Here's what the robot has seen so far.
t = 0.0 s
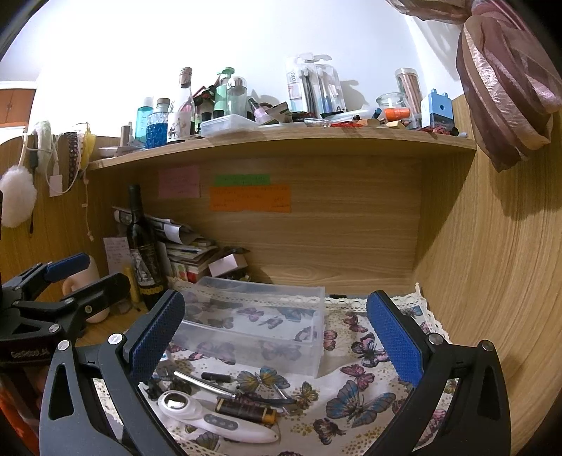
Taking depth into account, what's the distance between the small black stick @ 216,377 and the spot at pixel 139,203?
371mm.
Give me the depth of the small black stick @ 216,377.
262mm.
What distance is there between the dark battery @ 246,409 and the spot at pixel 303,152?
438mm.
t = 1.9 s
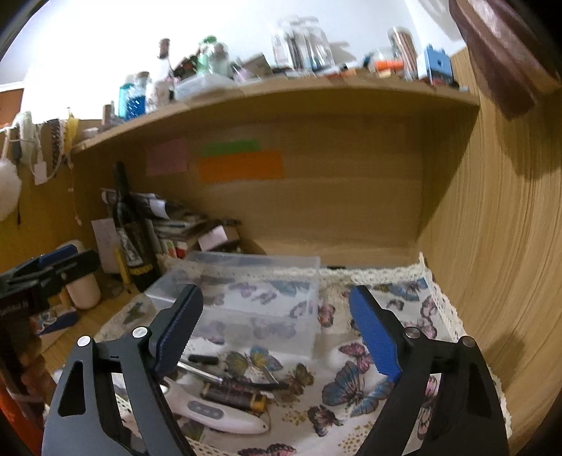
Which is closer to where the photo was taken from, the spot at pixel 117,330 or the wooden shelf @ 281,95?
The wooden shelf @ 281,95.
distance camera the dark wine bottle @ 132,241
376mm.
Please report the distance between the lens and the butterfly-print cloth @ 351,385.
203mm.
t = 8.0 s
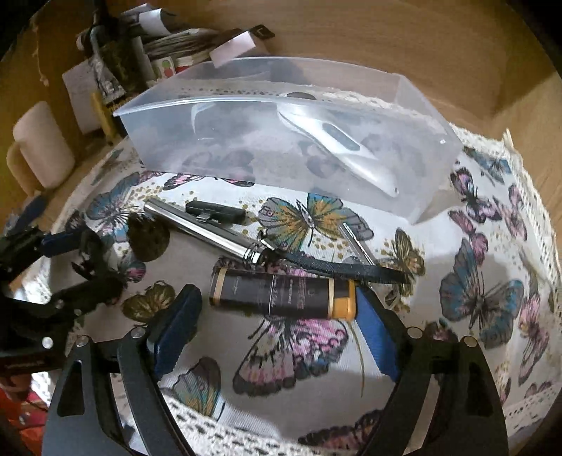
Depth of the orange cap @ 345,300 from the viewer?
102mm.
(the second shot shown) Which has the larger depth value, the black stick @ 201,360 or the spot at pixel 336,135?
The spot at pixel 336,135.
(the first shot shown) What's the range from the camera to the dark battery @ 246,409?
205mm.
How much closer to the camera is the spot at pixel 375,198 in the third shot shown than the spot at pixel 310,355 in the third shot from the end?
117mm.
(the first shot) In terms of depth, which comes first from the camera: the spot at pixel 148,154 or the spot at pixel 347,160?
The spot at pixel 148,154.
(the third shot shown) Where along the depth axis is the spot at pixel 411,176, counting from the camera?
114mm.
